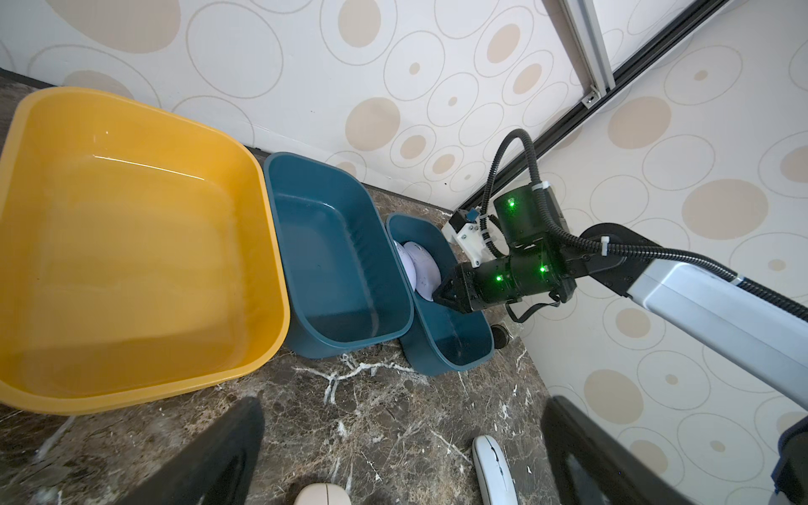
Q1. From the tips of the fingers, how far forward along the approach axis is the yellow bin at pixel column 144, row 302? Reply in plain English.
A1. The yellow bin lies ahead of the gripper tips, along the gripper axis, by 5.1 in.

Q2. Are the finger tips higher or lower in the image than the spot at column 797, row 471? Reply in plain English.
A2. In the image, the finger tips appear higher than the spot at column 797, row 471.

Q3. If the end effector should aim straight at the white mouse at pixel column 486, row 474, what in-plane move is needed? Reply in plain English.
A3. You point straight at the white mouse at pixel column 486, row 474 after moving 4.4 in right and 12.3 in down.

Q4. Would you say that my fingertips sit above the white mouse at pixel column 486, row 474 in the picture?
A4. Yes.

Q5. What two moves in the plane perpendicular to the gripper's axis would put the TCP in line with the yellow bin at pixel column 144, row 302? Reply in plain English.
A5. To center the yellow bin at pixel column 144, row 302 on the tool axis, the gripper moves 8.4 in left and 2.1 in down.

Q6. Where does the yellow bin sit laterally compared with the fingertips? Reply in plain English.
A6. The side-to-side move that centers the gripper on the yellow bin is 8.4 in left.

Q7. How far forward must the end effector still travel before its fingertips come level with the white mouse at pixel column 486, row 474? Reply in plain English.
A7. Looking down the gripper's axis, the fingertips are behind the white mouse at pixel column 486, row 474 by 5.5 in.

